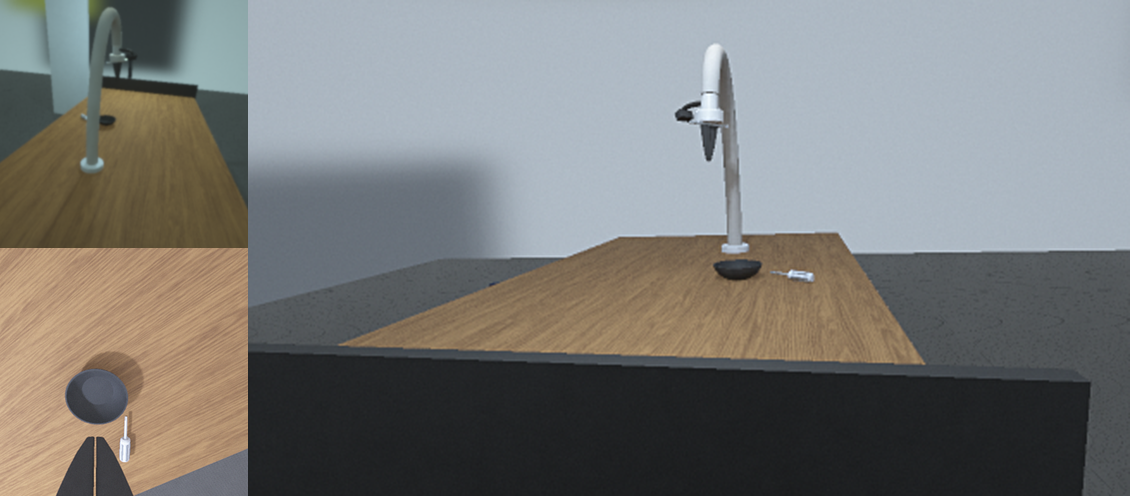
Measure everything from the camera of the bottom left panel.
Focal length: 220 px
Sideways and up-down adjustment to point the claw at the screwdriver? I need it in centimeters.
6.0 cm right / 22.4 cm down.

how far do the fingers have to go forward to get to the screwdriver
I need it in centimeters.
25.7 cm.

whats the distance to the bowl from the gripper fingers
I need it in centimeters.
30.4 cm.

